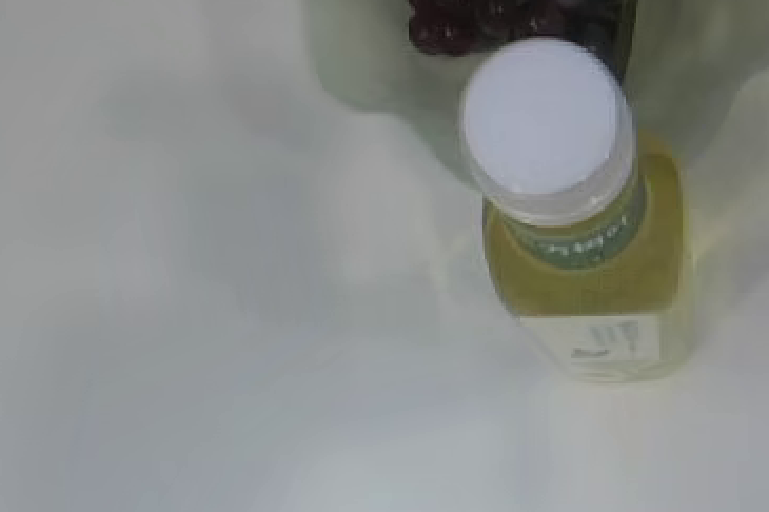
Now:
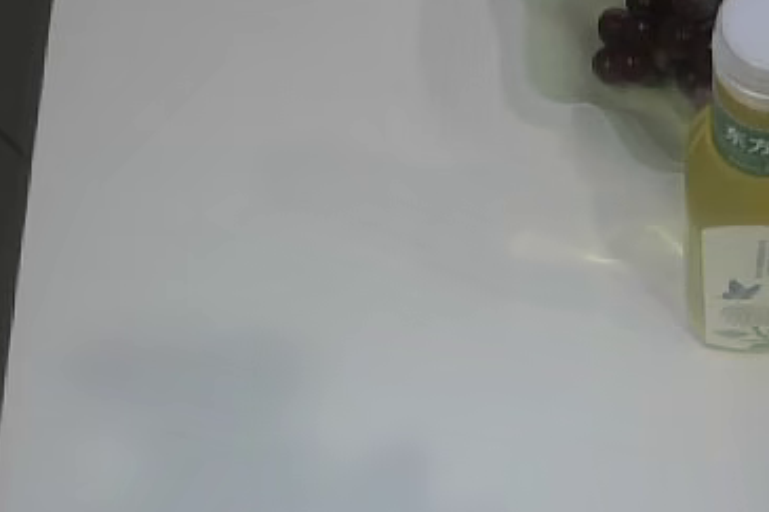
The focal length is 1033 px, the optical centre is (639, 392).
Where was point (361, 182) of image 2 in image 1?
[153, 204]
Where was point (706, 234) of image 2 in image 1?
[531, 321]
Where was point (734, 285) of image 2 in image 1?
[580, 351]
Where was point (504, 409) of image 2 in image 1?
[352, 474]
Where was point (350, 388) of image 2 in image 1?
[174, 464]
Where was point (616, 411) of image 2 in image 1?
[478, 465]
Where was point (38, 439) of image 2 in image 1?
out of view
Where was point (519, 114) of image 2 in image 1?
[330, 98]
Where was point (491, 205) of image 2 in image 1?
[310, 220]
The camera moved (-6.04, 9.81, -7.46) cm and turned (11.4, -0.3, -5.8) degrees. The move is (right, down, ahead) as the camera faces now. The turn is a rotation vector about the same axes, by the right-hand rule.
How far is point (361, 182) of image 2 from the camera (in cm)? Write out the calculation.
Match in image 1: (153, 204)
Lens distortion: small
Without the rotation = (153, 204) rotated by (-11.4, 0.3, 5.8) degrees = (180, 365)
Shift in y = 365 − 182 = 183 px
Pixels from centre = 365 − 392 = -27 px
Depth = (focal length × move down − pixels from centre × move ahead) ÷ shift = (1033 × 9.81 − (-27) × (-7.46)) ÷ 183 = (10133.73 − 201.42) ÷ 183 = 9932.31 ÷ 183 = 54.3 cm
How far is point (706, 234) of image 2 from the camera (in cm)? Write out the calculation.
Match in image 1: (531, 321)
Lens distortion: small
Without the rotation = (531, 321) rotated by (-11.4, 0.3, 5.8) degrees = (533, 517)
Shift in y = 517 − 234 = 283 px
Pixels from centre = 517 − 392 = 125 px
Depth = (focal length × move down − pixels from centre × move ahead) ÷ shift = (1033 × 9.81 − 125 × (-7.46)) ÷ 283 = (10133.73 − (-932.5)) ÷ 283 = 11066.23 ÷ 283 = 39.1 cm
